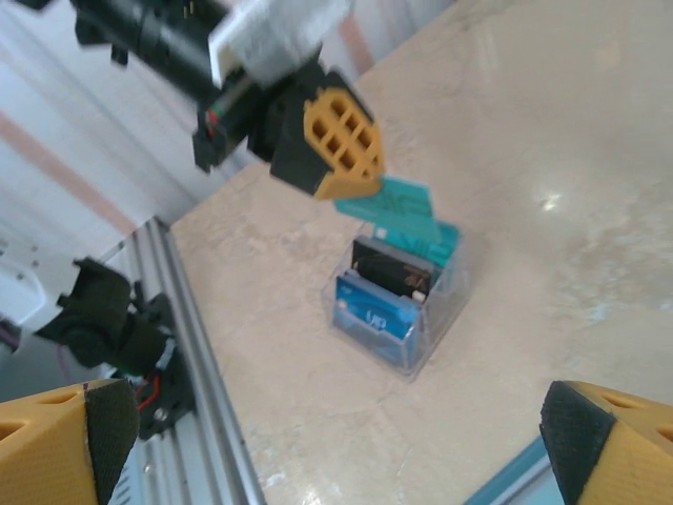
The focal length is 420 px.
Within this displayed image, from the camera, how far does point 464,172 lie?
46.8 centimetres

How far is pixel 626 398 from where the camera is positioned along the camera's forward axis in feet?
0.264

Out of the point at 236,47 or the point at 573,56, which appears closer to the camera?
the point at 236,47

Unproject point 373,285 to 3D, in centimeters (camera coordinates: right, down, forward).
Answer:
(3.5, 3.1, 36.6)

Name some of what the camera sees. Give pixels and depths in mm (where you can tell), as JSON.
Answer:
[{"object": "blue card", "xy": [368, 309], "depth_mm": 367}, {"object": "black card", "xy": [391, 268], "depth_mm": 361}, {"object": "clear box", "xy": [447, 285]}, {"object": "teal card", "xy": [394, 205], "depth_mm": 260}]

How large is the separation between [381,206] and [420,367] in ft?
0.522

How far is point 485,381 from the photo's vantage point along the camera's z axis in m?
0.324

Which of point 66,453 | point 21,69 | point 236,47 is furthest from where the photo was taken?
point 21,69

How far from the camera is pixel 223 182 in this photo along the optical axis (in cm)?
77.0

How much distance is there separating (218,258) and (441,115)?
36.1 cm

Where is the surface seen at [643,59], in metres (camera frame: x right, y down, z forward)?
(0.338, -0.208, 0.449)

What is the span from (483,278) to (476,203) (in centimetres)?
9.4

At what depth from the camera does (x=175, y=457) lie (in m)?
0.412

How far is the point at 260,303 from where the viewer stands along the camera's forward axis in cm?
49.0

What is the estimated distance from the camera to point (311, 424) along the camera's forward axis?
1.208 ft

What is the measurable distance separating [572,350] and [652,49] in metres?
0.369

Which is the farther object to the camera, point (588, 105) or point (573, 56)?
point (573, 56)

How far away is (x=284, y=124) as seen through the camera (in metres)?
0.217
